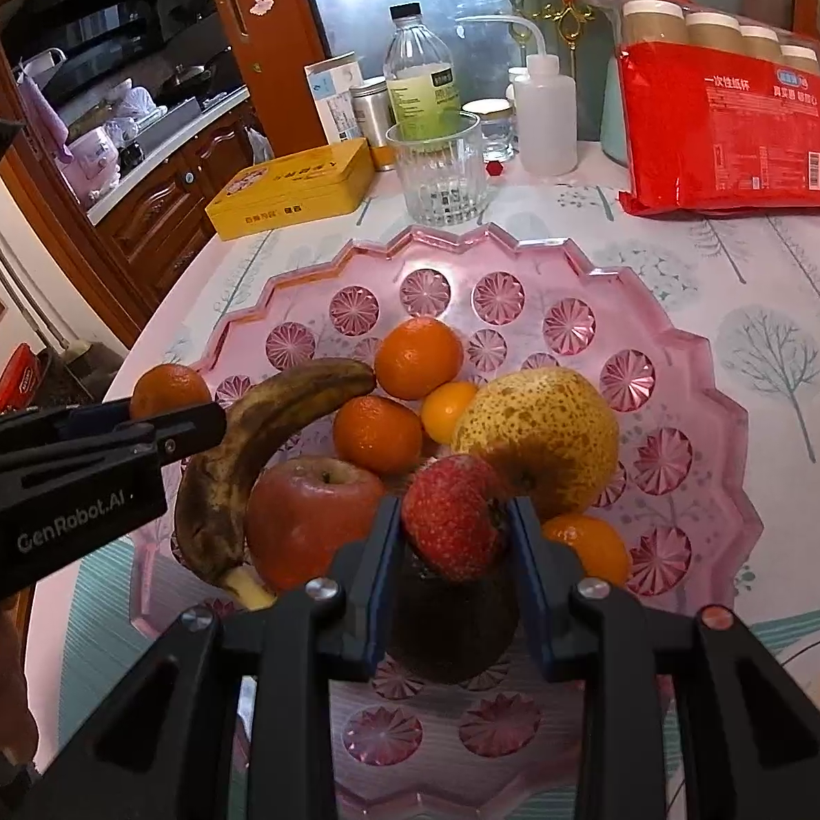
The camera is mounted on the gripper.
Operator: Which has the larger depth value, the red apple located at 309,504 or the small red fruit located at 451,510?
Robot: The red apple.
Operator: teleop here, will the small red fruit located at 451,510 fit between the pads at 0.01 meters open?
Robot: No.
